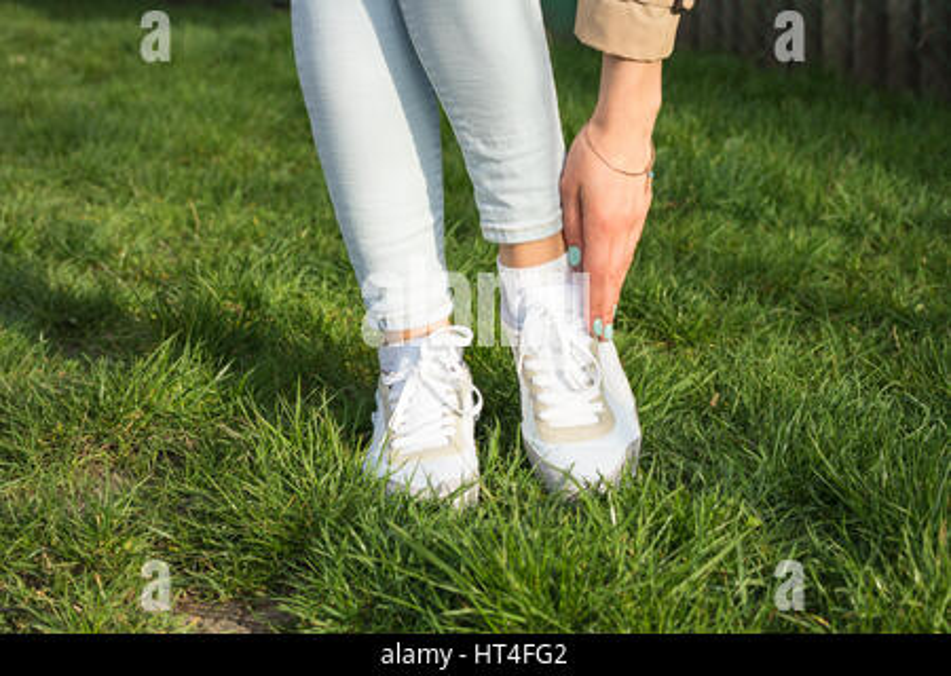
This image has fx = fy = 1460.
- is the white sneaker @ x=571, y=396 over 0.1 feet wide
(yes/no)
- yes
